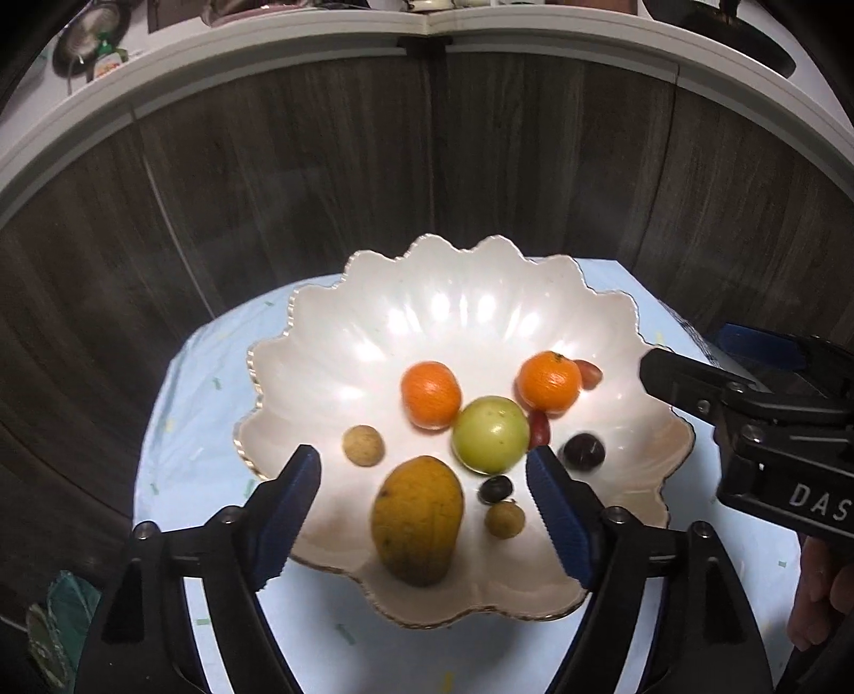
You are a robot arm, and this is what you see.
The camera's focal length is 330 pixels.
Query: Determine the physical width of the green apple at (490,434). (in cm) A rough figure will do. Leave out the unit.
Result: 5
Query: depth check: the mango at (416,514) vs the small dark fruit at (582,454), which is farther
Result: small dark fruit
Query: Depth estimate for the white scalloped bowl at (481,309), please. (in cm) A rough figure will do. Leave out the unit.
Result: 28
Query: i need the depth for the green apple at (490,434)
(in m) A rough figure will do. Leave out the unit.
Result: 0.18
